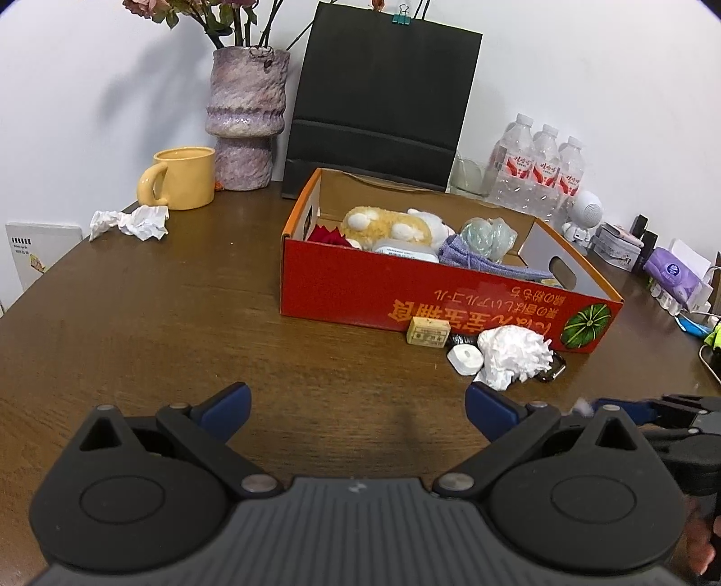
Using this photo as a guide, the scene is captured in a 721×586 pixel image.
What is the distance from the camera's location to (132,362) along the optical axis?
20.0cm

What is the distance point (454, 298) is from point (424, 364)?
0.06 m

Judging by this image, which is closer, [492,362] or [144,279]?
[492,362]

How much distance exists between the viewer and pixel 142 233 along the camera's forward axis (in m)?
0.33

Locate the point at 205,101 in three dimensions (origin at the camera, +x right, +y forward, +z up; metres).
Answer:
(-0.293, 0.509, 0.381)

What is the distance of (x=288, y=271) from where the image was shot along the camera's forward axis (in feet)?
0.81

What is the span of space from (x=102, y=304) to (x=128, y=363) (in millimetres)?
86

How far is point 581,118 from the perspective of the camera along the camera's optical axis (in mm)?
512

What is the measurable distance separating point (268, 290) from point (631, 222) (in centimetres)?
86.6

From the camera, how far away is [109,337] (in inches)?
8.35

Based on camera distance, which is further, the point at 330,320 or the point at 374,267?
the point at 330,320

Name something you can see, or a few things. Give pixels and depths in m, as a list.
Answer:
- plush sheep (397, 227): 0.333 m
- purple vase (245, 117): 0.433 m
- small tan block (428, 333): 0.265 m
- black paper bag (383, 104): 0.437 m
- red cardboard box (342, 288): 0.255 m
- yellow mug (182, 178): 0.394 m

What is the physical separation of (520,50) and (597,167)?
0.31m

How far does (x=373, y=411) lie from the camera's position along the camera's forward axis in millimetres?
211

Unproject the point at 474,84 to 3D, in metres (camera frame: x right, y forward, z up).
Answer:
(0.212, 0.502, 0.399)

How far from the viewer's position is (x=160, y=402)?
182mm

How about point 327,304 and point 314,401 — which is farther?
point 327,304

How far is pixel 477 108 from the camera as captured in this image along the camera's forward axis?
529mm
